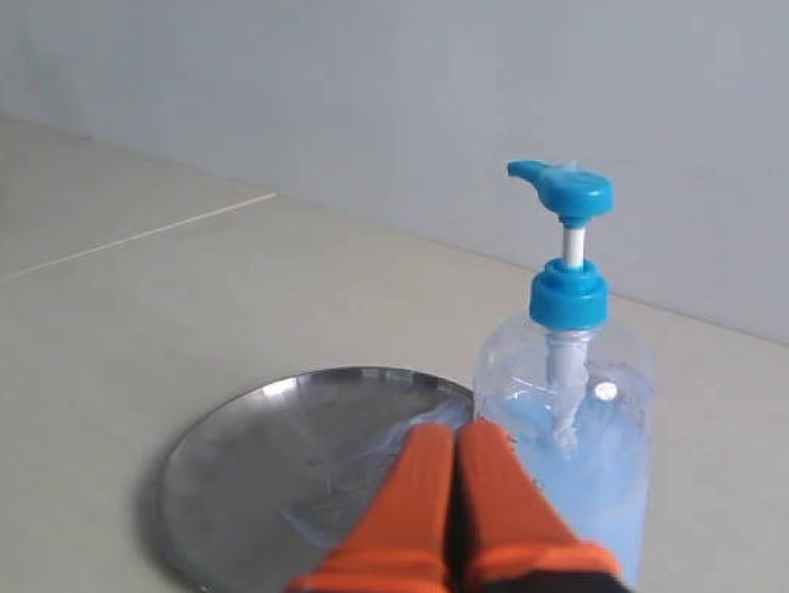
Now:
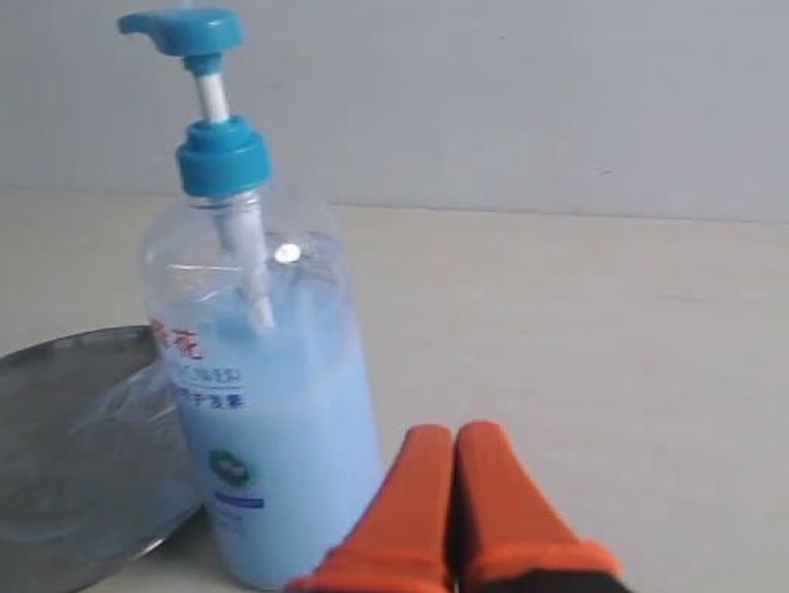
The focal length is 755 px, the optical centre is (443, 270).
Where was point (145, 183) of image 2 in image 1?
[447, 231]
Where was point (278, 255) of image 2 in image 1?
[598, 391]
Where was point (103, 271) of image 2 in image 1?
[403, 308]
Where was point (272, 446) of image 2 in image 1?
hidden
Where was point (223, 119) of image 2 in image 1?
[578, 264]
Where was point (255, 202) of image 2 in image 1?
[587, 340]
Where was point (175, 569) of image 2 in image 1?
out of view
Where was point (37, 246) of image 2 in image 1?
[354, 271]
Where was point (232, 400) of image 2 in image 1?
hidden
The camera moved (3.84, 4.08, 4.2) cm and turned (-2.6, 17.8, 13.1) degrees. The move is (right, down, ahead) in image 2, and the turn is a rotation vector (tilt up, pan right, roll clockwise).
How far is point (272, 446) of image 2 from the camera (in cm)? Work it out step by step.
Same point in image 1: hidden, so can't triangulate
Depth by eye ≈ 32.9 cm
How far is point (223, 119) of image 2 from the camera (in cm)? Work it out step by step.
Same point in image 1: (578, 264)
Lens distortion: small
Without the rotation = (578, 264) rotated by (2.6, -17.8, -13.1) degrees = (335, 226)
Disparity in x = 335 − 223 = 112 px
Pixels from centre = 335 − 443 = -108 px
Depth = (focal length × move right − pixels from centre × move ahead) / disparity = (755 × 3.84 − (-108) × 4.2) / 112 = (2899.2 − (-453.6)) / 112 = 3352.8 / 112 = 29.9 cm
